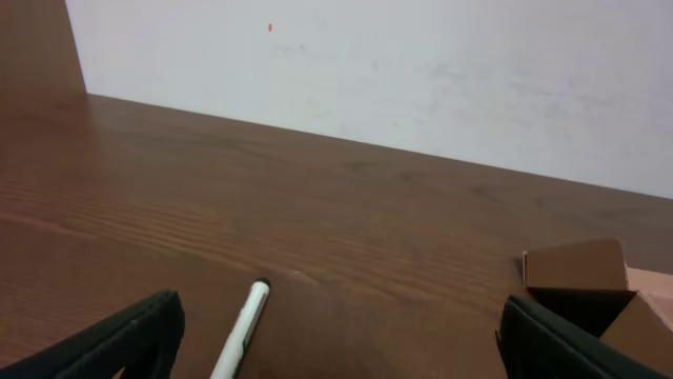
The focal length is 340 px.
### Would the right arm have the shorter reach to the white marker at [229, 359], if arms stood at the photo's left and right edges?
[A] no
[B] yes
[A] no

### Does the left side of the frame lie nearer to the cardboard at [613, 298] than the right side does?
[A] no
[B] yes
[A] no

